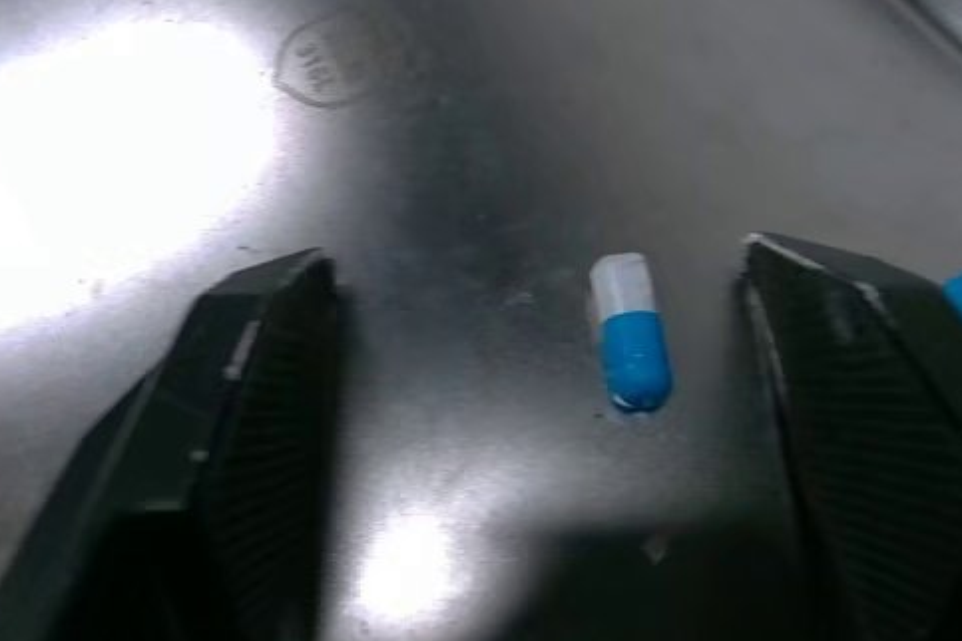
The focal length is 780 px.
[INFO] the capsule at (634, 349) observed depth: 9.4 centimetres
